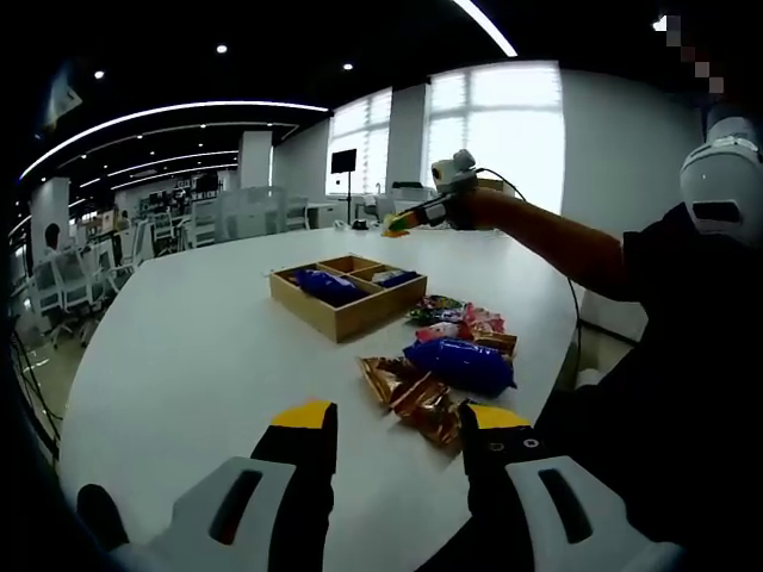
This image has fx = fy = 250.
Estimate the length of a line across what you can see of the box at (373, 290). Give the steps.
Real span ≈ 23.3 cm
Endpoints: (290, 310), (426, 279)
Span in the image = √((426 - 290)² + (310 - 279)²) = 139 px
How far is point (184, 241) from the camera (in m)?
2.305
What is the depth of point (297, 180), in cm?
503.5
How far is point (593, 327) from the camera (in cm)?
185.2
